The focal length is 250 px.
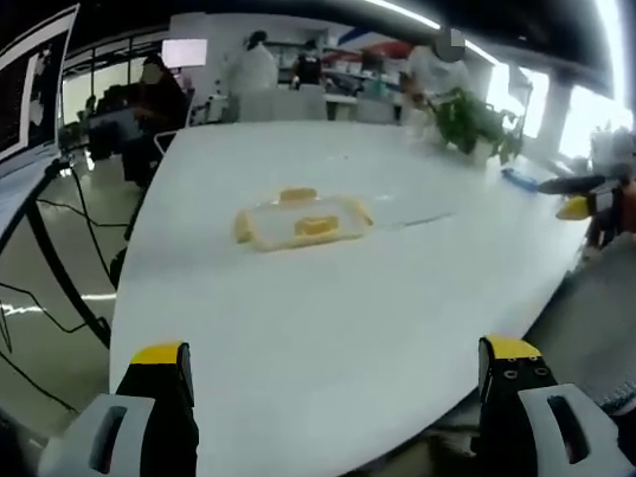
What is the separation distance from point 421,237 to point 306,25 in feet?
18.414

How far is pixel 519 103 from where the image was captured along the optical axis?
4.914ft

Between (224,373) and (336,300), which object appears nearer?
(224,373)

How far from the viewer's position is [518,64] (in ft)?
9.765

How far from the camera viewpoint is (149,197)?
418mm

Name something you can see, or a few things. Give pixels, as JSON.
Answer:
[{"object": "laptop", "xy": [2, 168]}]

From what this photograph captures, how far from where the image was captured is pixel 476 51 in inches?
135.70

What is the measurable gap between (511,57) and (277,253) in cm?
614.2

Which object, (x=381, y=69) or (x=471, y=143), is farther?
(x=381, y=69)

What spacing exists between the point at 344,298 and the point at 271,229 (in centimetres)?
15.6

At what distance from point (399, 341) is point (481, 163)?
0.866 metres

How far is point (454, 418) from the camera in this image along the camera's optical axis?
0.154 m

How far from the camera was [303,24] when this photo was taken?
379.4cm

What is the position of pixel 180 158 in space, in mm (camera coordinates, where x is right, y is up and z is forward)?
(-390, 219, 603)

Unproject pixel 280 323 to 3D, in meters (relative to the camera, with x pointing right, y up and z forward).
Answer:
(-0.038, -0.084, 0.235)

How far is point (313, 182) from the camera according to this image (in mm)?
510

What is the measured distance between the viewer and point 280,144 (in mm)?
731

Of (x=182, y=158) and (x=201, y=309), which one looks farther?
(x=182, y=158)
